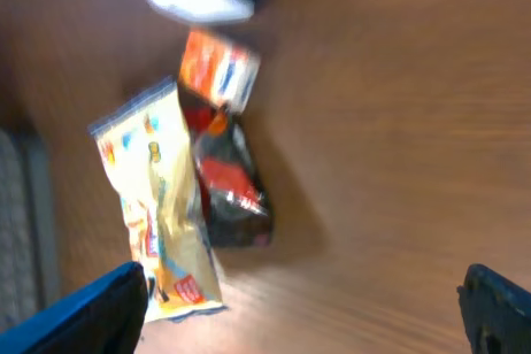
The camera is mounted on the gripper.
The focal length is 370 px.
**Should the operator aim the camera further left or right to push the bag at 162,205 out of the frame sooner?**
right

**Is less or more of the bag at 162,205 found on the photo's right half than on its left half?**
less

